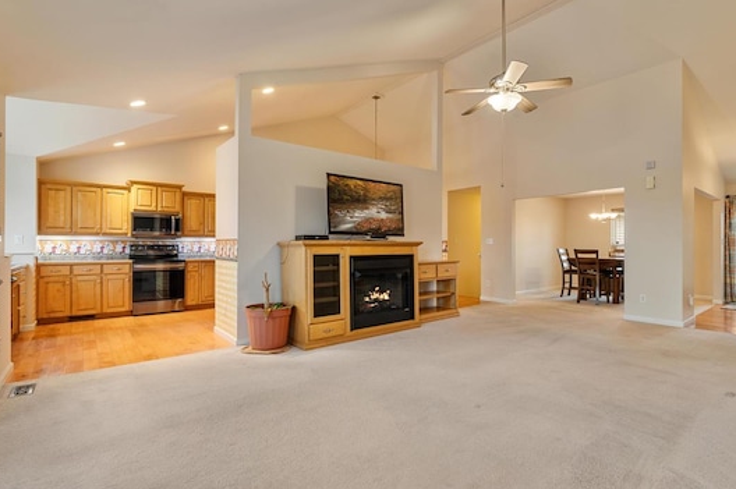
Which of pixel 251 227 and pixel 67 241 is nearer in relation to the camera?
pixel 251 227

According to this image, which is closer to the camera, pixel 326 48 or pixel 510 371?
pixel 510 371

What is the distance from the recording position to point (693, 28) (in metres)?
4.45

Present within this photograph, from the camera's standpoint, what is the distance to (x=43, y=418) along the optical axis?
2.58 metres

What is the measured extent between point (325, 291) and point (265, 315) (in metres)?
0.69

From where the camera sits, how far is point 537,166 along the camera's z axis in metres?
6.98

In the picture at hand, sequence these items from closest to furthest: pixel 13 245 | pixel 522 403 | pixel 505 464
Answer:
pixel 505 464 < pixel 522 403 < pixel 13 245

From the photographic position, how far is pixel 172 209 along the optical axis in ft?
22.6

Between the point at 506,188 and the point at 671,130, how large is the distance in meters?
2.76

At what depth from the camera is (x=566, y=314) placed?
20.2 ft

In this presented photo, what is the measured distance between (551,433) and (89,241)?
710 cm

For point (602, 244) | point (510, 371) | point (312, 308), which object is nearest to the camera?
point (510, 371)

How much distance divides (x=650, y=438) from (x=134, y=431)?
3.01 meters

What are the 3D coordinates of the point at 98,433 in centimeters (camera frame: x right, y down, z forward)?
(-158, 112, 235)

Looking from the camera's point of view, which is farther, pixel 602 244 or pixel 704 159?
pixel 602 244

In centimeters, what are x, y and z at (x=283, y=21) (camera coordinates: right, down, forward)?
(-71, -191, 350)

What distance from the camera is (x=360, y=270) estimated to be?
4.65 meters

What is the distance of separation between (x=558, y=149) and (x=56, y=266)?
8076mm

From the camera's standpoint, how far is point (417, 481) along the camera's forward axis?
173 centimetres

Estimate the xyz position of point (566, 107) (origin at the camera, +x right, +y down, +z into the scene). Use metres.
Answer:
(3.39, -2.31, 6.49)

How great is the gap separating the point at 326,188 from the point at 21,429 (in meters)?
3.66

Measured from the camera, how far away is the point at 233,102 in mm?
5393

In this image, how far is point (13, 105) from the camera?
472 cm
